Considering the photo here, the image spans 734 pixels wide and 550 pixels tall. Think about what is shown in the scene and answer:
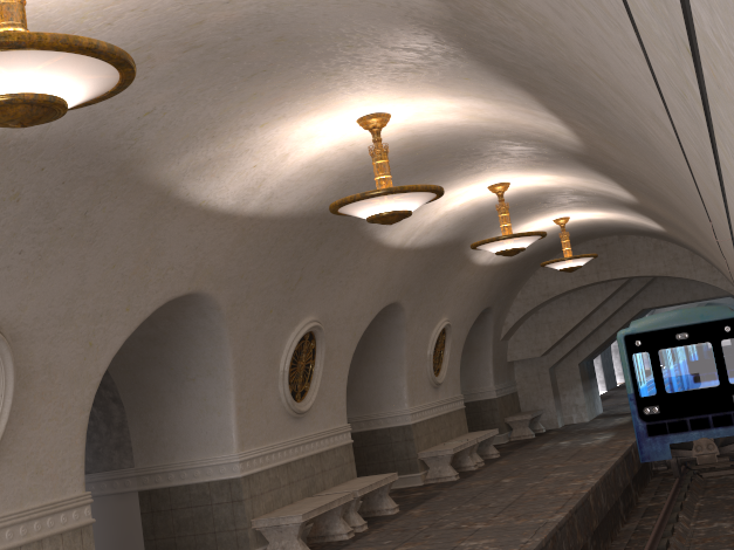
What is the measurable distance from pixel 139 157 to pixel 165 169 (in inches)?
16.8

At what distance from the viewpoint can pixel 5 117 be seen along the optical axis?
4.31 m

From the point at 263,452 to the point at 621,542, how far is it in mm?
5880

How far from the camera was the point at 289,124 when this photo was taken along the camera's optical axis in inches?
338

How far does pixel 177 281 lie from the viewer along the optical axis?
9.62 m

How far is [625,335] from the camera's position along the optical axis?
695 inches

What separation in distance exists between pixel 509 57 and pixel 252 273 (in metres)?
5.49

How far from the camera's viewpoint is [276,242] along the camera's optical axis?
35.8ft

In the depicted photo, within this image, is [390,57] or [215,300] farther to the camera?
[215,300]

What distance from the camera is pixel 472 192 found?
44.7ft

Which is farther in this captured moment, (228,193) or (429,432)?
(429,432)

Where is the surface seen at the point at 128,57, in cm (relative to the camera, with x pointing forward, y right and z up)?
(435, -101, 92)

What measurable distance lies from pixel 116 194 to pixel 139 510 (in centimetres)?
503

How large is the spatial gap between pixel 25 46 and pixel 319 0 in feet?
7.21

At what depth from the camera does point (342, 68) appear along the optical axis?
24.3 feet

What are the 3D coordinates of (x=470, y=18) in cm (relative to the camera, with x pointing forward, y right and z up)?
(519, 52, 130)

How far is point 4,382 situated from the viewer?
7.73 meters

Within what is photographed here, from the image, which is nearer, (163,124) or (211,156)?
(163,124)

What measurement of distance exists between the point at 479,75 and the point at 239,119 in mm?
1990

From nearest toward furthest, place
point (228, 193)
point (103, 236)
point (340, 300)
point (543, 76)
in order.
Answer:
point (543, 76) → point (103, 236) → point (228, 193) → point (340, 300)

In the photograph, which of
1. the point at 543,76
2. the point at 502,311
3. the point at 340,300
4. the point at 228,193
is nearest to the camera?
the point at 543,76

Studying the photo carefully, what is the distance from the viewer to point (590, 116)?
666 centimetres

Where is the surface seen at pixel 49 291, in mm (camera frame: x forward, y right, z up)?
(7993, -2419, -125)
